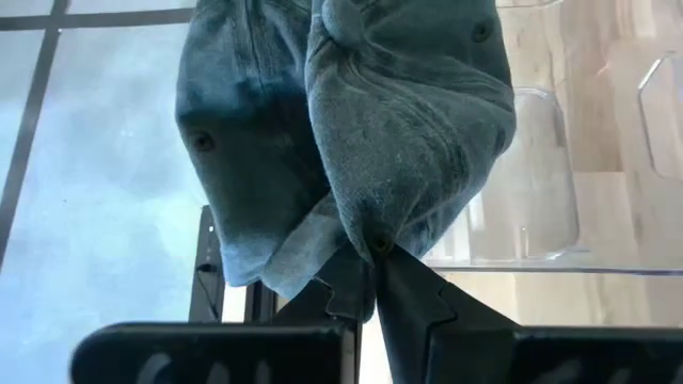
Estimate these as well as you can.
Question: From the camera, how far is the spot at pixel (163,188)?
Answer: Close to 50.1 inches.

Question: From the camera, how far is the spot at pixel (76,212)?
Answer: Close to 50.6 inches.

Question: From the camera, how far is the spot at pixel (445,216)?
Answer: Close to 4.6 inches.

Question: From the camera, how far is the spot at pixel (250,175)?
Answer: Close to 5.2 inches.

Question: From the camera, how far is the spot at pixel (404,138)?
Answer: Close to 4.1 inches.

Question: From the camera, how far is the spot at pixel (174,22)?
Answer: Close to 57.2 inches.

